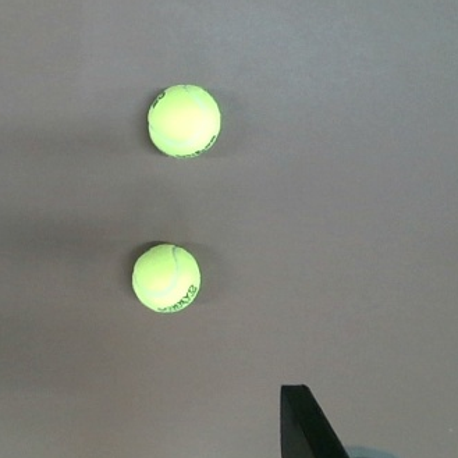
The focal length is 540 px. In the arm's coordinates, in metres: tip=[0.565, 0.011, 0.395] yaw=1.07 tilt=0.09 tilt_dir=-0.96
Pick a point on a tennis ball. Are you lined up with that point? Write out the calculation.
Tennis ball: pixel (184, 113)
Where the gripper would land: (158, 184)
Gap right in the picture ≈ 0.026 m
Gap up in the picture ≈ 0.072 m
Picture right, in the arm's axes = (cos(yaw), sin(yaw)) = (cos(1.07), sin(1.07)) = (0.480, 0.877)
Picture up, in the arm's axes = (-sin(yaw), cos(yaw)) = (-0.877, 0.480)
Move = gap right · picture right + gap up · picture up = 0.026 · (0.480, 0.877) + 0.072 · (-0.877, 0.480) = (-0.051, 0.057) m
Target = tip + move = (0.565, 0.011) + (-0.051, 0.057) = (0.514, 0.068) m
Distance to move = √((-0.051)² + 0.057²) = 0.076 m
Lined up (within 0.02 m)? 0.076 ≥ 0.02, so no
